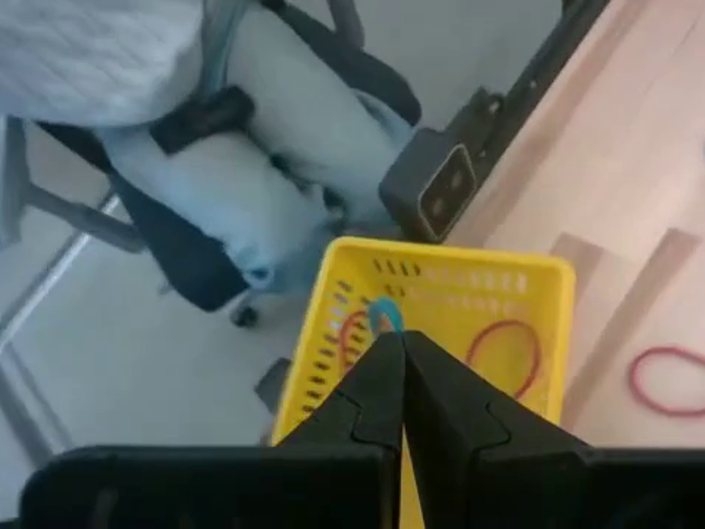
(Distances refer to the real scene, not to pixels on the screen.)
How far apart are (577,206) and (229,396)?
1089 millimetres

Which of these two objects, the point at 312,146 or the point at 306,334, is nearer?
the point at 306,334

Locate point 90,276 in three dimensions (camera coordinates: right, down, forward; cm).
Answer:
(-85.7, 4.1, 155.5)

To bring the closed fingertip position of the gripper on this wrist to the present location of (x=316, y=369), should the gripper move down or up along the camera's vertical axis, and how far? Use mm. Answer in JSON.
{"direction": "down", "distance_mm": 31}

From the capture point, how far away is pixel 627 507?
0.119 feet

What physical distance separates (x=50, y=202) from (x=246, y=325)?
0.606 metres

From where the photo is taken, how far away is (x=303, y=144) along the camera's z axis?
65.0 cm

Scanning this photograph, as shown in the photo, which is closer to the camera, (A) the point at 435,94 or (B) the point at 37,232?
(A) the point at 435,94

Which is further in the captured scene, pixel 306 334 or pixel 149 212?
pixel 149 212

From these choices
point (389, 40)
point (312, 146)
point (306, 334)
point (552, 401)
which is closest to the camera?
point (552, 401)

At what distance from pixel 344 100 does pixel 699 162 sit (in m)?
0.489

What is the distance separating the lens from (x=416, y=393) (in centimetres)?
8.5

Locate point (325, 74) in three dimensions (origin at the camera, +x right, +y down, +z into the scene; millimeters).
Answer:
(-39, -274, 687)

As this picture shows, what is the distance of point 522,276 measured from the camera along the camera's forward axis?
215 mm

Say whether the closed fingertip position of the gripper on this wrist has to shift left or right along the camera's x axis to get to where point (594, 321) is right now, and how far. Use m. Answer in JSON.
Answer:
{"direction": "right", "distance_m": 0.109}

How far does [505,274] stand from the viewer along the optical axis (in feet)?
0.715

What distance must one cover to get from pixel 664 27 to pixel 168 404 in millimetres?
1286

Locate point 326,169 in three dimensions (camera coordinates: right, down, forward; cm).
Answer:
(-3.4, -12.6, 63.8)

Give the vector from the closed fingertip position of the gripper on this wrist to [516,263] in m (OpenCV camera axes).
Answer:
(0.060, -0.020, 0.099)

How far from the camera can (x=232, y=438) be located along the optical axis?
1143mm

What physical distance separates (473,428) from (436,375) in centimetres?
1.8

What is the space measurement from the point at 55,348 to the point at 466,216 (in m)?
1.588

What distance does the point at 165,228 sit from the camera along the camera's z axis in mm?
733

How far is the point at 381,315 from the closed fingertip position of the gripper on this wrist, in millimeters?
153

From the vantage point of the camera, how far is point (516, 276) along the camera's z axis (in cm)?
21.7

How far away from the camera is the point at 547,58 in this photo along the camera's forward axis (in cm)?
30.3

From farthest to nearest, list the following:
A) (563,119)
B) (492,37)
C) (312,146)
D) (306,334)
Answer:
(492,37) → (312,146) → (563,119) → (306,334)
